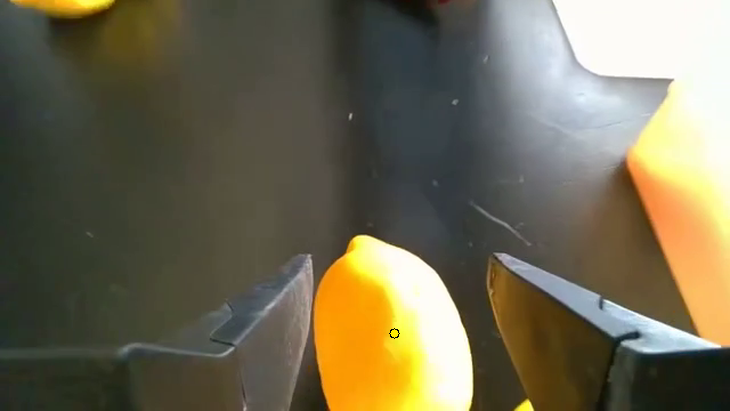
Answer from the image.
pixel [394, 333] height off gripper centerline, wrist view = Down by 0.02 m
